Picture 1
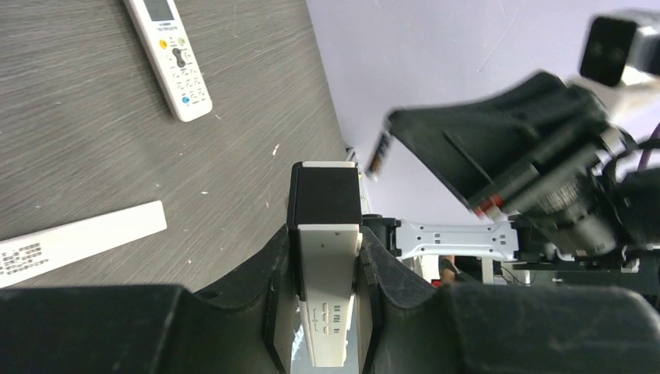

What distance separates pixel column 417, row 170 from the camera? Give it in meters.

0.829 m

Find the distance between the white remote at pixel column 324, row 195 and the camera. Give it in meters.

0.109 m

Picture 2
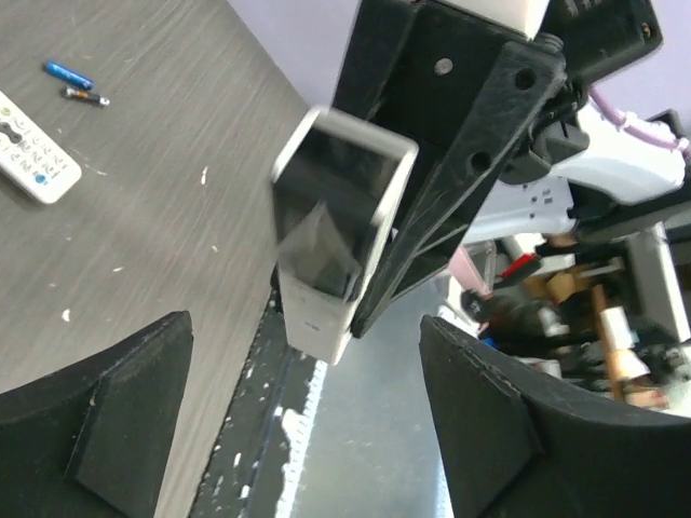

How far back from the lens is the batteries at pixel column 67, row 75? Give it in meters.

0.420 m

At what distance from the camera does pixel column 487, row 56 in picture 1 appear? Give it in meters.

0.656 m

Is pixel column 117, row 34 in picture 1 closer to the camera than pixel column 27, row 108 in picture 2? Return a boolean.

True

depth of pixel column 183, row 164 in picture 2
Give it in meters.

0.521 m

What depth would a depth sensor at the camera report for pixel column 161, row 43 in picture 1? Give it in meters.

0.310 m

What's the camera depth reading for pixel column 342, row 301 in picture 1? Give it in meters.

0.134 m

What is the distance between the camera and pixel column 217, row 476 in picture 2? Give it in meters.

0.456 m

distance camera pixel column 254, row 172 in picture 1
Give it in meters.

0.468 m

